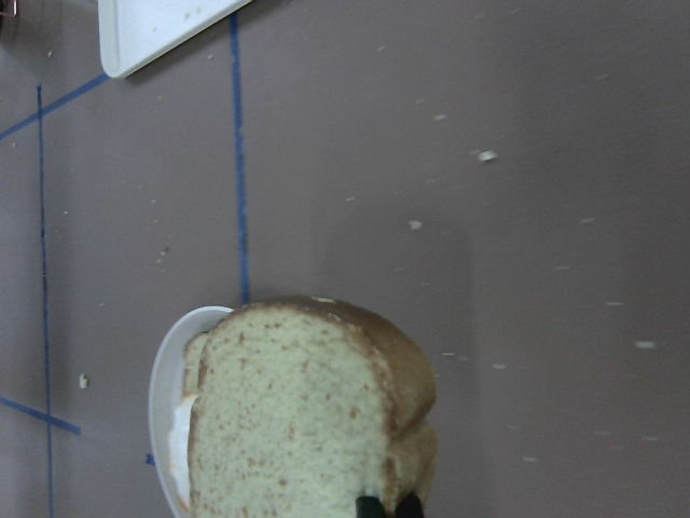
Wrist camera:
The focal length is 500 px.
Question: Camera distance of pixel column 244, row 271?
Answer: About 39.8 cm.

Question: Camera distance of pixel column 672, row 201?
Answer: About 21.8 cm.

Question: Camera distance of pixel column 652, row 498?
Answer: About 22.2 cm.

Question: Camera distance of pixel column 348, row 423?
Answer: About 13.9 cm.

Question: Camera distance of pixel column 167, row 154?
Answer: About 46.7 cm.

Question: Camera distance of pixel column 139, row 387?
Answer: About 49.7 cm.

